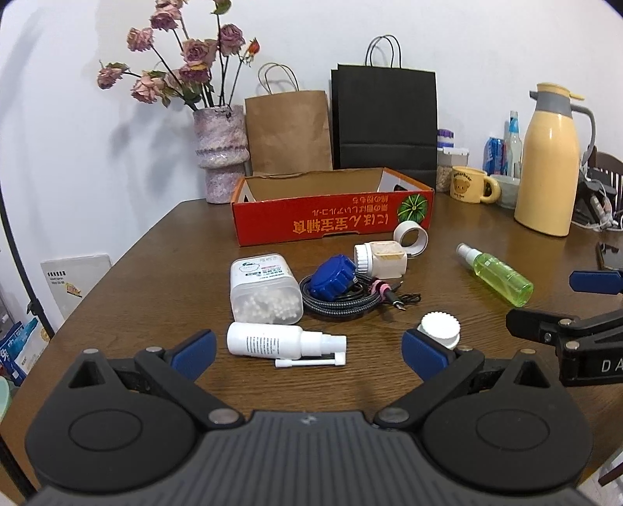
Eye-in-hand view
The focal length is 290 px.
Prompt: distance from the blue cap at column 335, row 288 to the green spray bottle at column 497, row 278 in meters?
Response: 0.19 m

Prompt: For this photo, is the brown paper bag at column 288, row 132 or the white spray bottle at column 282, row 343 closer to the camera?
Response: the white spray bottle

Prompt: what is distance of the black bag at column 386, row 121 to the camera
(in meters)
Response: 0.62 m

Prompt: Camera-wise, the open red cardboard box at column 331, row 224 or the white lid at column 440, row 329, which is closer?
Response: the white lid

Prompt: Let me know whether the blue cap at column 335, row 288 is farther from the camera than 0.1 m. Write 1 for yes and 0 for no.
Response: 1

